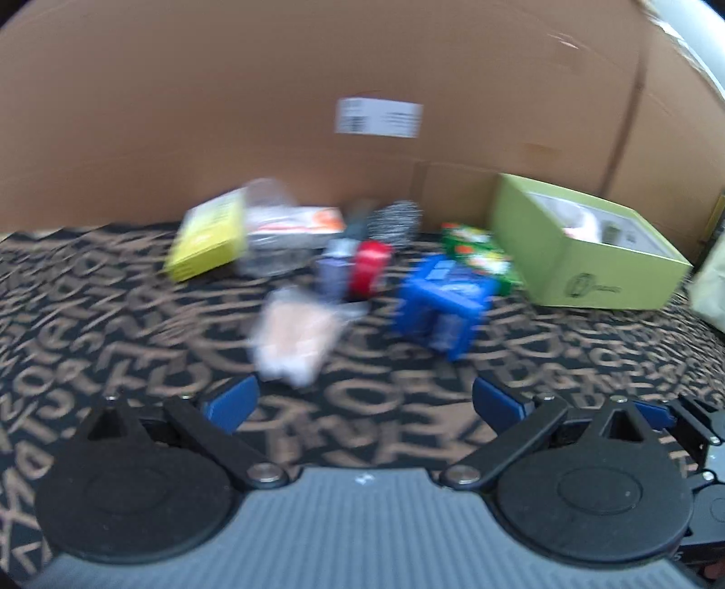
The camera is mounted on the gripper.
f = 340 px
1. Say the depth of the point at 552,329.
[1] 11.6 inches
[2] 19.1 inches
1
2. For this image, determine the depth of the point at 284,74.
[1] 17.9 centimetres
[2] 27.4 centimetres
2
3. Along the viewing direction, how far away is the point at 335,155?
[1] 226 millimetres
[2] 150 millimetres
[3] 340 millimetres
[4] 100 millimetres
3
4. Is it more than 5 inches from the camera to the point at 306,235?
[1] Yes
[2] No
1
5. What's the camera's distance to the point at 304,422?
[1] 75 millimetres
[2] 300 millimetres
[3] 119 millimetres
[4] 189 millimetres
4
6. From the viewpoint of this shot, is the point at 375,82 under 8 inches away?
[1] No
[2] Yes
1
